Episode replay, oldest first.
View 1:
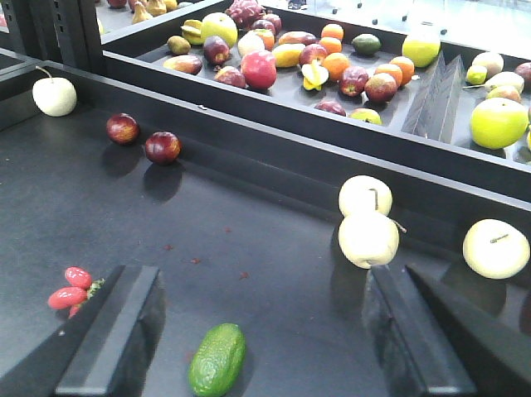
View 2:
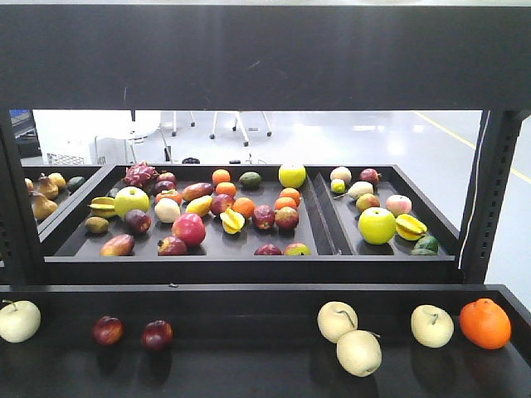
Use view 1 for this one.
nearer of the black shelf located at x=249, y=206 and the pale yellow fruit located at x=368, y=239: The pale yellow fruit.
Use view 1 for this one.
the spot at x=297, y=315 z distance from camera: 527 millimeters.
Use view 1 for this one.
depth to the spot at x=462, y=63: 1296 millimeters.
